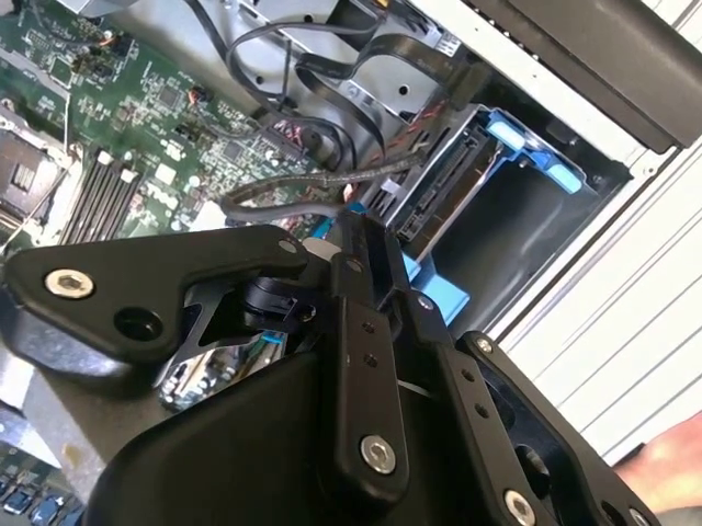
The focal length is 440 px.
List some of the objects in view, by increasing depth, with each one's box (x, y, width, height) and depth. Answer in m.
- black flat cable: [296, 34, 173, 68]; 0.138 m
- green motherboard: [0, 1, 315, 236]; 0.331 m

